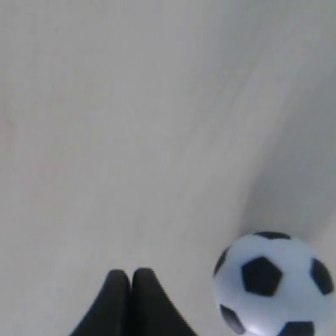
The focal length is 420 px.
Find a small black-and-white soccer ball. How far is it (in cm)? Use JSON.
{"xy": [274, 291], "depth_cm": 11.4}
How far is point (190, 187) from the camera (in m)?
0.139
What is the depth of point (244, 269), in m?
0.119
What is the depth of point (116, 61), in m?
0.127
